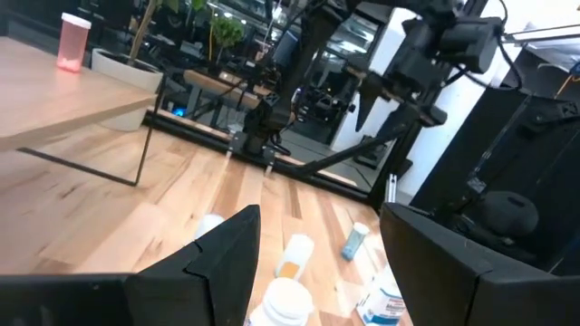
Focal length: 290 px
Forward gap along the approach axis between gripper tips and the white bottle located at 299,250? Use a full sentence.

The remaining forward travel before the fingers are even with the white bottle located at 299,250 is 21 cm.

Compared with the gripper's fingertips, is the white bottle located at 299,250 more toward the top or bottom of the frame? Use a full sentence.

The white bottle located at 299,250 is nearer the bottom of the frame than the gripper's fingertips.

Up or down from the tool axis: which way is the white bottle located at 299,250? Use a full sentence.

To aim directly at the white bottle located at 299,250, the end effector must shift, in its own frame, down.

